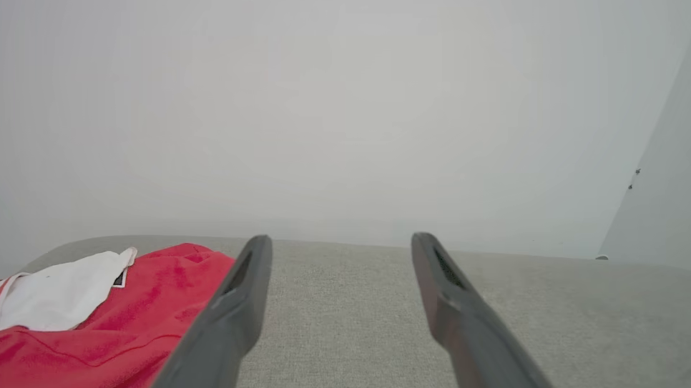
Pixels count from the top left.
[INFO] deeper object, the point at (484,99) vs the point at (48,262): The point at (484,99).
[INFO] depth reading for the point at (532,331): 37 centimetres.
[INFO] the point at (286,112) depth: 59 centimetres.
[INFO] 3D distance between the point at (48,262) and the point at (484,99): 71 centimetres.
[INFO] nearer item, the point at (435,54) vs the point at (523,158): The point at (435,54).
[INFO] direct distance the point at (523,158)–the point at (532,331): 40 centimetres.
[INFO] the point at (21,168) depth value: 56 centimetres.
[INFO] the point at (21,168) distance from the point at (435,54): 72 centimetres.
